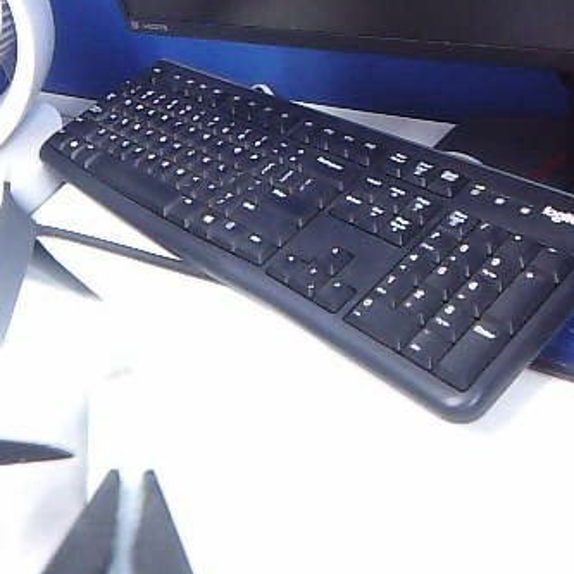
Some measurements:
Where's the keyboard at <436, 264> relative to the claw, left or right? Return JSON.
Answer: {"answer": "right"}
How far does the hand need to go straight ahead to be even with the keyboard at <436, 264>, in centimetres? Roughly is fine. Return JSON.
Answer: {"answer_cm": 29}
